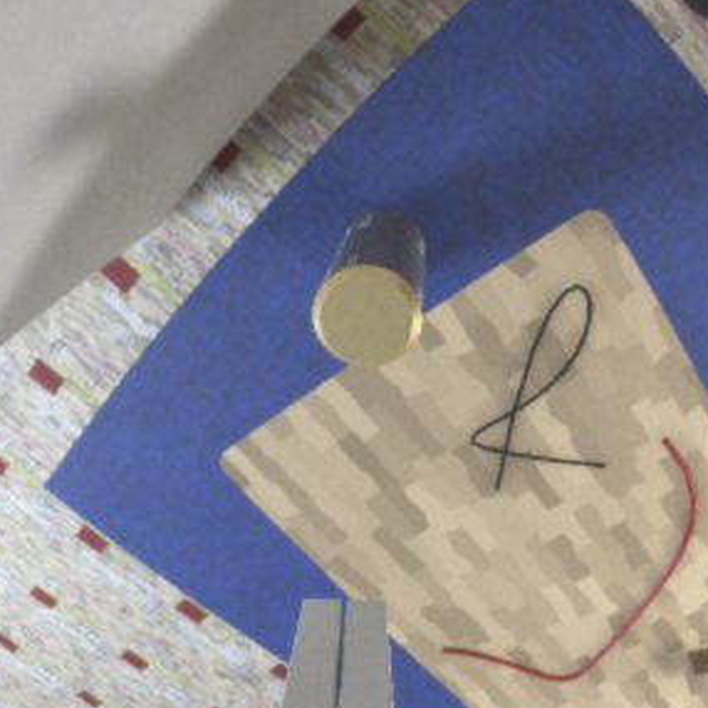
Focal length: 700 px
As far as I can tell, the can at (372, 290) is 33.1 centimetres from the camera.
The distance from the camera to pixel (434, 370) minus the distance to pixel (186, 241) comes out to -61.3 centimetres.
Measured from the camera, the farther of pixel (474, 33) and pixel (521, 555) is pixel (521, 555).
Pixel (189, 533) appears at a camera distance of 57.6 centimetres.
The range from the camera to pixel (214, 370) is 50.9 centimetres.
